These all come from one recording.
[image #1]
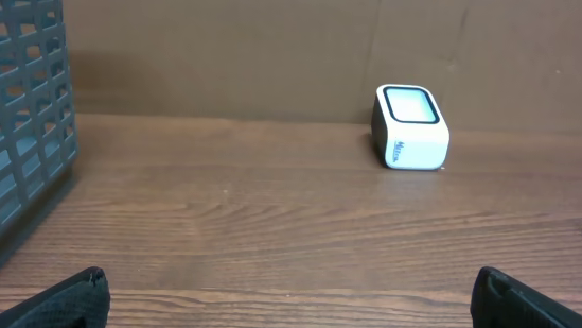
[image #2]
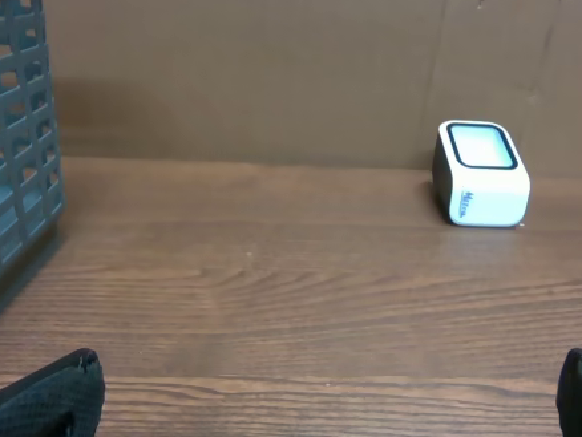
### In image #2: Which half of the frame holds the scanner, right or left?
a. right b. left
a

